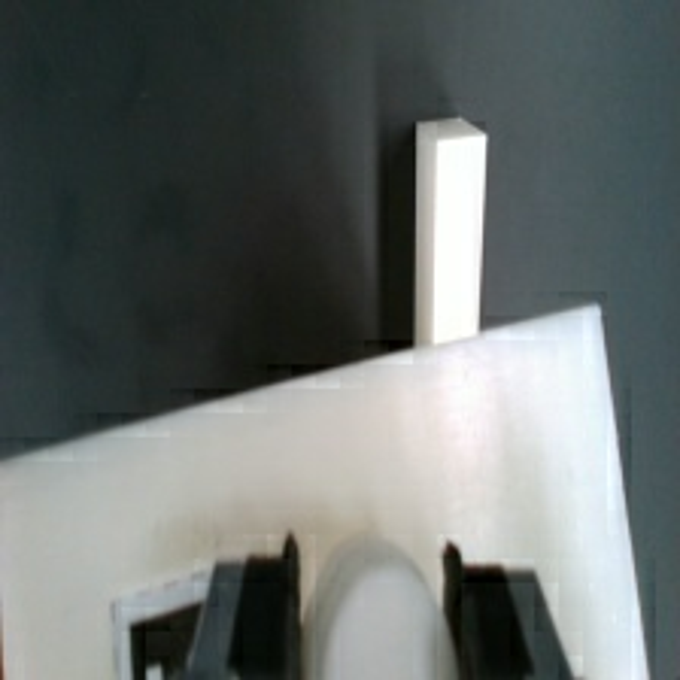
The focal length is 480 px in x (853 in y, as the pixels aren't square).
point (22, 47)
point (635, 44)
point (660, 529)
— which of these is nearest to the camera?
point (22, 47)

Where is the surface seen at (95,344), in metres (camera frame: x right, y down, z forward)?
(-0.113, 0.003, 0.219)

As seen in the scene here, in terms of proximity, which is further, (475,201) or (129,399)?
(129,399)

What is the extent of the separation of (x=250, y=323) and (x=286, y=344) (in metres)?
0.018

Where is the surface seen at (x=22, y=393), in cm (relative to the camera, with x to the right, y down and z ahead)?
(-14.7, 1.5, 21.9)

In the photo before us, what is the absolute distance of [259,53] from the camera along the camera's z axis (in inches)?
7.97

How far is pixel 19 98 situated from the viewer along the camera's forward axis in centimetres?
19.4

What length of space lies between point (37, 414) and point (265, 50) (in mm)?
141

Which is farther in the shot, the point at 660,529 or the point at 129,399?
the point at 660,529

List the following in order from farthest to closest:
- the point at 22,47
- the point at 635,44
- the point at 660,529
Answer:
the point at 660,529, the point at 635,44, the point at 22,47

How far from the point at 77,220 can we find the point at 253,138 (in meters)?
0.078

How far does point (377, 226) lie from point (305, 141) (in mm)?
40

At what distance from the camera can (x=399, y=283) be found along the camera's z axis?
231 millimetres

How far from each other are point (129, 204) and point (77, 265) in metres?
0.028

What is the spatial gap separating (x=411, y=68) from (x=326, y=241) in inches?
2.26

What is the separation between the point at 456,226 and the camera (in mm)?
197

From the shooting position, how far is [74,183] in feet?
0.668

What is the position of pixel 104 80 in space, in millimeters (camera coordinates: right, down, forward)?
(-98, -59, 197)

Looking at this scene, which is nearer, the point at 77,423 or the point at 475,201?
the point at 475,201

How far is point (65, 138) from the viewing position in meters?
0.199

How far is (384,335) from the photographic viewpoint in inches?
9.27

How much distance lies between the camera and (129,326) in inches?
8.62

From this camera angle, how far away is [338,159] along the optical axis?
215 millimetres
